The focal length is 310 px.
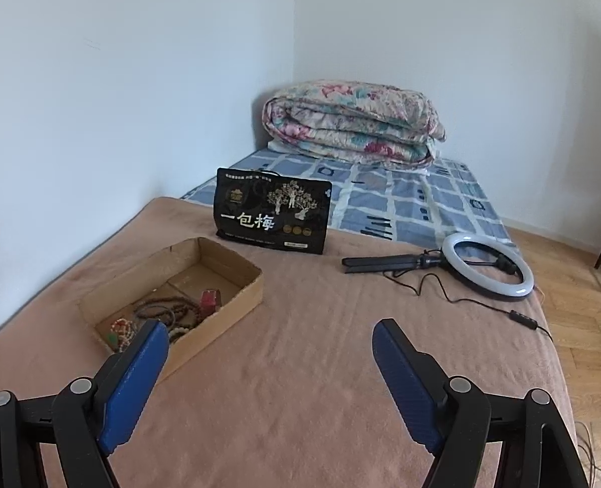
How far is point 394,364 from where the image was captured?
3.92 inches

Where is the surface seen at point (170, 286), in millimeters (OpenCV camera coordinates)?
(-224, 75, 501)

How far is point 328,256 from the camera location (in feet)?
2.072

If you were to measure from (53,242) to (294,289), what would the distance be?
0.488 metres

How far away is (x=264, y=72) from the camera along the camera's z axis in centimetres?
120.2

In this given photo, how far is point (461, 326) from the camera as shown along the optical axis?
47.4cm

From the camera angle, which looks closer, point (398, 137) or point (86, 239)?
point (86, 239)

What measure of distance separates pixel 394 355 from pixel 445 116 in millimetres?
1661

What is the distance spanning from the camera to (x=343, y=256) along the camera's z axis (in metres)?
0.634

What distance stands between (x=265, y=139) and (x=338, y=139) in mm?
383

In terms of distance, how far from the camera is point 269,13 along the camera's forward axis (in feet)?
3.551

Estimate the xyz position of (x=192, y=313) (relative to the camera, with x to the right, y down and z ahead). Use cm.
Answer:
(-16.7, 10.9, 45.4)

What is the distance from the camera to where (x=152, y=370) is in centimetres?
9.5

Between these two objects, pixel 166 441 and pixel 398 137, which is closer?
pixel 166 441

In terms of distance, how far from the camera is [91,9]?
37.1 cm

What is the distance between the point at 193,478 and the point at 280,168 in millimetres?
1004

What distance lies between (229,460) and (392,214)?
74.9 cm

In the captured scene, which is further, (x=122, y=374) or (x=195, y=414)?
(x=195, y=414)

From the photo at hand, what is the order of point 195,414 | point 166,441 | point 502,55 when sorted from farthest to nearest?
point 502,55, point 195,414, point 166,441

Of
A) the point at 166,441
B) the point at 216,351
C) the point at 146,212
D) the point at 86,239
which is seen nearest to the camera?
the point at 166,441

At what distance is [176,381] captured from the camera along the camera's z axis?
0.354m

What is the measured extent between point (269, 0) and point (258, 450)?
150.9 cm

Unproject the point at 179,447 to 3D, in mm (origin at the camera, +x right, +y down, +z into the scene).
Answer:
(-132, 235, 277)
